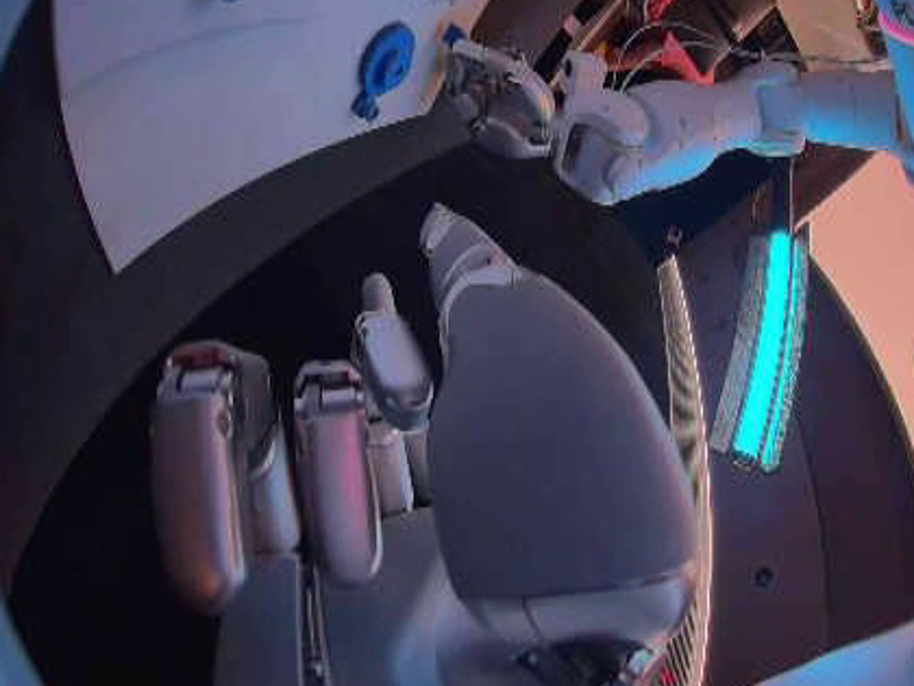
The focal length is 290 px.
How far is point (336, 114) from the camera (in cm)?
23.4
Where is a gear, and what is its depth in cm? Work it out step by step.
Location: (384, 57)
Opposite edges: (367, 119), (399, 22)
Apparent span = √((399 − 367)² + (119 − 22)²) = 102 px
Actual span ≈ 8.0 cm
Depth = focal length × actual span ÷ apparent span = 290 × 8.0 ÷ 102 = 22.7 cm
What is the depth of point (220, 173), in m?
0.160
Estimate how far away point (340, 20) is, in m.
0.155
